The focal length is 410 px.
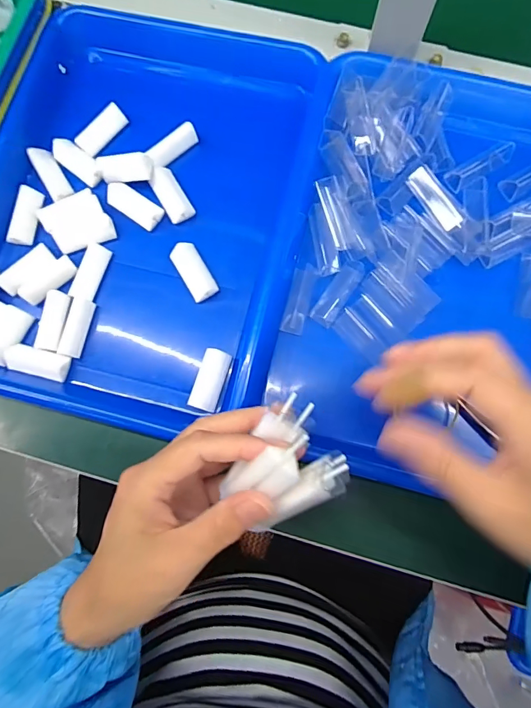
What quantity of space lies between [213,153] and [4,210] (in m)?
0.178

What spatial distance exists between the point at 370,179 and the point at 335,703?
16.51 inches

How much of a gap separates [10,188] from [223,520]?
0.318 metres

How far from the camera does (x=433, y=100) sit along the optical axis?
0.334 meters

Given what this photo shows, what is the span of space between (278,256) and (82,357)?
174 millimetres

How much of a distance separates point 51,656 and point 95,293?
0.786ft

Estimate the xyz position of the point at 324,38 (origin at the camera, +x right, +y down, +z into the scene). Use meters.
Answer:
(0.053, -0.286, 0.374)

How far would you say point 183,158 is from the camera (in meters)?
0.351

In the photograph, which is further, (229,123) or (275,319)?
(229,123)

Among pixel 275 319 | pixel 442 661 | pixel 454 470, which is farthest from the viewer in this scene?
pixel 442 661

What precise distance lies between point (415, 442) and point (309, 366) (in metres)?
0.139

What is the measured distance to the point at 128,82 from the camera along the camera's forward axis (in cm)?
37.4

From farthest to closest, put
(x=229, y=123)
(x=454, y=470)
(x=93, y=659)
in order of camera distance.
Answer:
(x=229, y=123), (x=93, y=659), (x=454, y=470)

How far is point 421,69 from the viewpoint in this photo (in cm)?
32.9

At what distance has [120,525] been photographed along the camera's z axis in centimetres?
22.1

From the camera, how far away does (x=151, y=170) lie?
0.336 meters

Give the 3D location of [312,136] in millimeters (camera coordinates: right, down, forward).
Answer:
(38, -173, 329)

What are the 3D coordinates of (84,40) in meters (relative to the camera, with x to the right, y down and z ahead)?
(-0.158, -0.274, 0.361)

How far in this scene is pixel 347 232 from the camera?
1.087 feet

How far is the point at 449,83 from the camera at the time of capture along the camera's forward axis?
0.327m

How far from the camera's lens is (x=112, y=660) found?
9.48 inches

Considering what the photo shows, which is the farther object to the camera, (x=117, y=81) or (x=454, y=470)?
(x=117, y=81)

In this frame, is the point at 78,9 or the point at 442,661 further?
the point at 442,661
